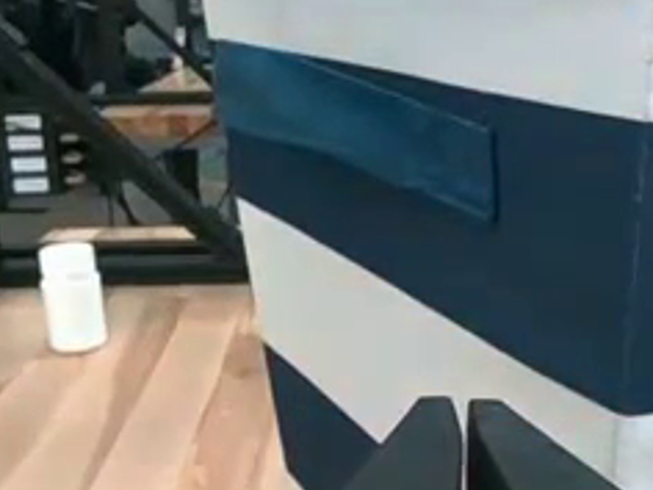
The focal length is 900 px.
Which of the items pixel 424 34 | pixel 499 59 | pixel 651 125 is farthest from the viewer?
pixel 424 34

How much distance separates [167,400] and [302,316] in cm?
24.8

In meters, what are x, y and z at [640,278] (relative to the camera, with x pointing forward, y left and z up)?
(0.176, -0.063, -0.007)

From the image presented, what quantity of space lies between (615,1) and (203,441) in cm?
40.3

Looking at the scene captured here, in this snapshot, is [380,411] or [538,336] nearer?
[538,336]

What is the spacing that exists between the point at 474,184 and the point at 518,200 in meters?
0.015

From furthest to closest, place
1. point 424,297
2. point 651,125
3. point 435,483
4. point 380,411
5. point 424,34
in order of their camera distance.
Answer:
point 380,411, point 424,297, point 424,34, point 651,125, point 435,483

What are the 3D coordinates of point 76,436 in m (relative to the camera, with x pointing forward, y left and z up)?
(0.524, 0.143, -0.110)

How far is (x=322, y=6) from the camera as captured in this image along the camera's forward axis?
0.266 metres

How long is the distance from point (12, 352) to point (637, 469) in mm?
540

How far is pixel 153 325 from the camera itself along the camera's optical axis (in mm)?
696

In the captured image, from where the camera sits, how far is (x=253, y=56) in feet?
0.934

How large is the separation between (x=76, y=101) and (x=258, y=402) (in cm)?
35.2

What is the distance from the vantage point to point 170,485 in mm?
468

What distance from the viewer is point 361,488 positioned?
0.079 meters

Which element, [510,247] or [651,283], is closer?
[651,283]

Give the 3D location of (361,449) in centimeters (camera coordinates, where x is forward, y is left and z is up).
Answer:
(32.8, -1.3, -7.5)

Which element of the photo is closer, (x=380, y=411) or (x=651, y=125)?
(x=651, y=125)

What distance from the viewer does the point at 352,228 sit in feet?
0.935

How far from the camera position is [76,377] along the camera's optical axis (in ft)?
1.977

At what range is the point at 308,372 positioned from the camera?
0.358 meters

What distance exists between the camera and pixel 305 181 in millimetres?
311

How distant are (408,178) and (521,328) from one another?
49 millimetres
